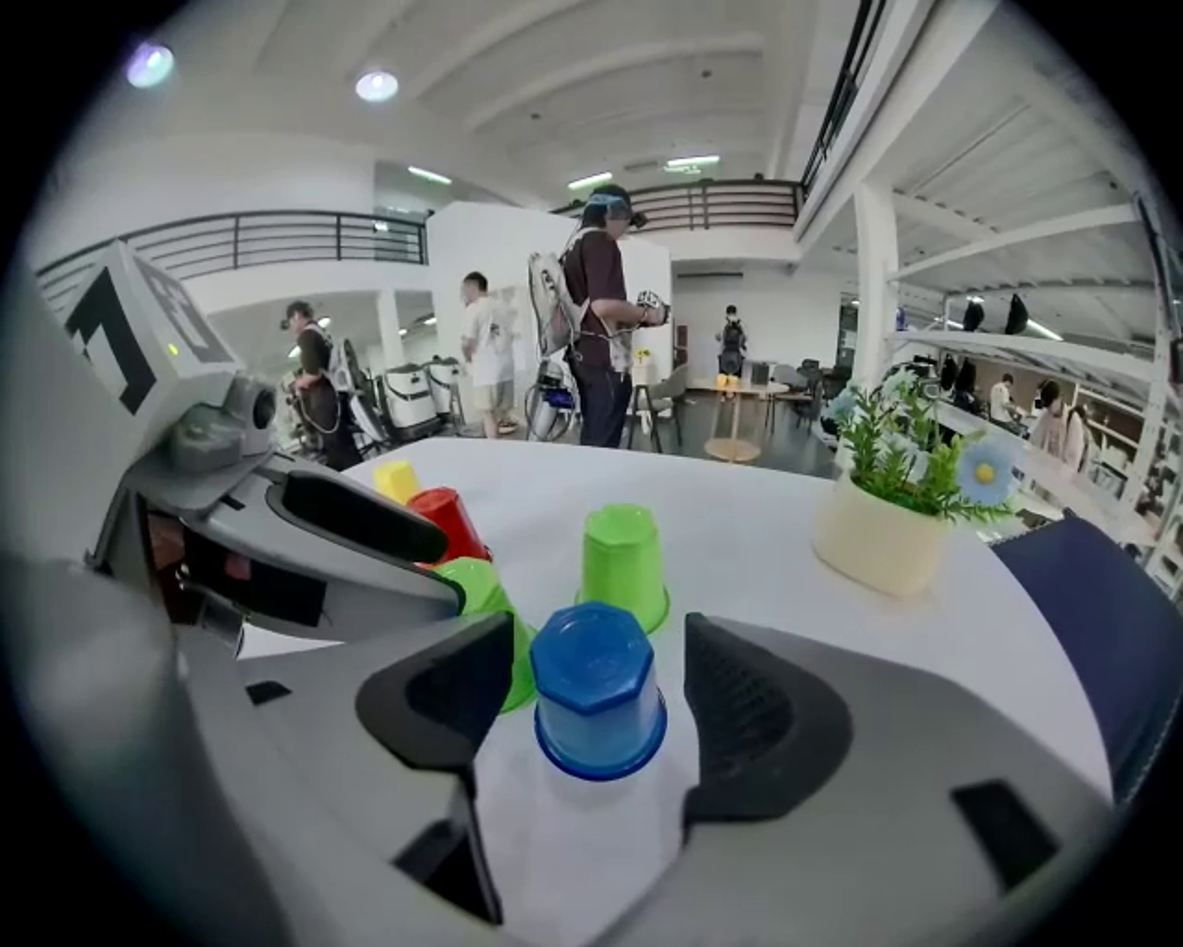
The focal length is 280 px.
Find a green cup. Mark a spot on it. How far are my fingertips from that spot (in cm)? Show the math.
Where the fingertips would meet: at (583, 607), depth ~ 10.7 cm
Green cup: at (621, 548), depth ~ 15.7 cm
Forward = object depth - fingertip depth = 15.7 - 10.7 = 5.0 cm
Right of the fingertips ~ 1.9 cm
Down from the fingertips ~ -1.1 cm
Distance = sqrt(forward**2 + right**2 + down**2) = sqrt(5.0**2 + 1.9**2 + (-1.1)**2) = 5.5 cm
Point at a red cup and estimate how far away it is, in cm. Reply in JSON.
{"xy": [437, 504], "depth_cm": 20.8}
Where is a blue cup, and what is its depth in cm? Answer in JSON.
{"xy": [601, 709], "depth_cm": 7.9}
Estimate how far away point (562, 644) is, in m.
0.098
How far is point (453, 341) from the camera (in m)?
3.879
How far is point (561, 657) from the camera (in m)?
0.093
